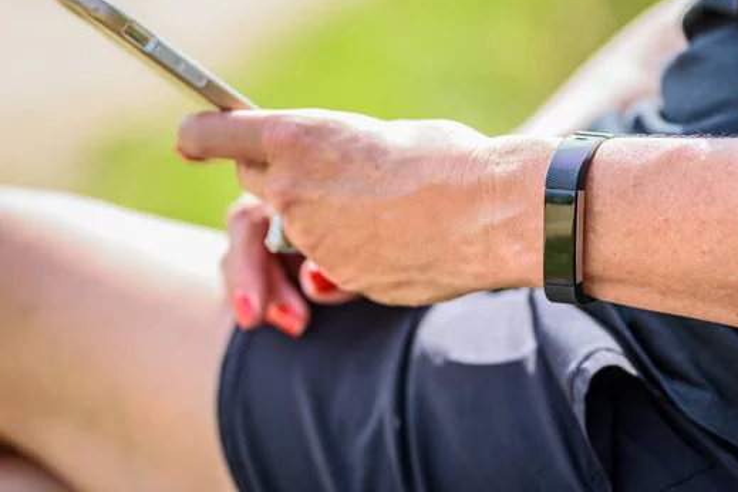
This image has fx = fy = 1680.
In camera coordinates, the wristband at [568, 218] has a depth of 61 centimetres.
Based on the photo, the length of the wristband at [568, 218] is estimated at 6 centimetres.
